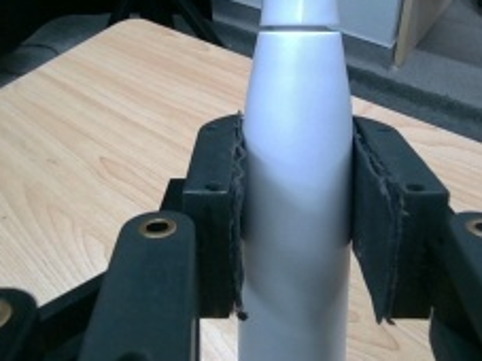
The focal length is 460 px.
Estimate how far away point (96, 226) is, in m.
0.323
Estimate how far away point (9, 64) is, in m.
1.619
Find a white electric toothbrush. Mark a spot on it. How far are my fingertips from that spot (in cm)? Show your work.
Where the fingertips would meet: pixel (290, 152), depth: about 11.2 cm
White electric toothbrush: pixel (296, 130), depth: about 8.7 cm
Forward = object depth - fingertip depth = 8.7 - 11.2 = -2.5 cm
Right of the fingertips: about -0.1 cm
Down from the fingertips: about -0.5 cm
Straight-line distance = sqrt(forward^2 + right^2 + down^2) = sqrt((-2.5)^2 + (-0.1)^2 + (-0.5)^2) = 2.6 cm
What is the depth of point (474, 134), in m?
1.264
